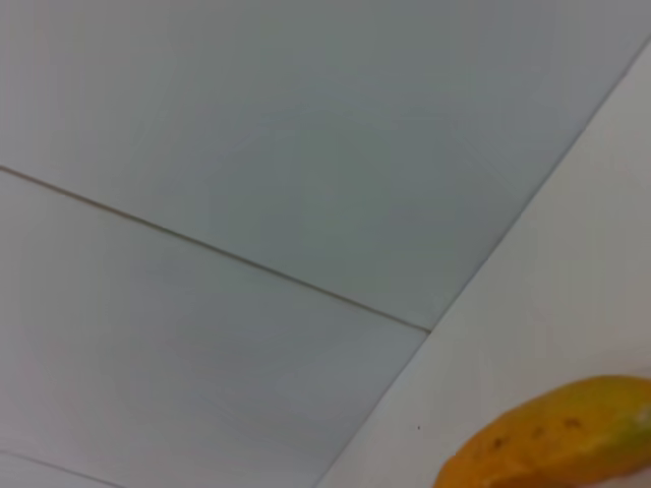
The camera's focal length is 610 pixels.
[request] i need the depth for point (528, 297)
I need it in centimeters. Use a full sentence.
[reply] Along the camera's viewing axis, point (528, 297) is 39cm out.
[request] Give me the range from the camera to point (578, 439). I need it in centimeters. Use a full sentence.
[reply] Measured from the camera, point (578, 439) is 24cm away.
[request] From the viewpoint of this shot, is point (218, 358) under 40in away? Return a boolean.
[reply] True
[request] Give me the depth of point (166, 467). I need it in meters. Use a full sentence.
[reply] Point (166, 467) lies at roughly 0.66m from the camera.
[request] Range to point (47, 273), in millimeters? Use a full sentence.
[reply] The estimated depth of point (47, 273) from the camera is 514mm.
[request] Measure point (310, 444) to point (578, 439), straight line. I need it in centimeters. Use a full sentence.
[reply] The vector from point (310, 444) to point (578, 439) has a length of 42cm.
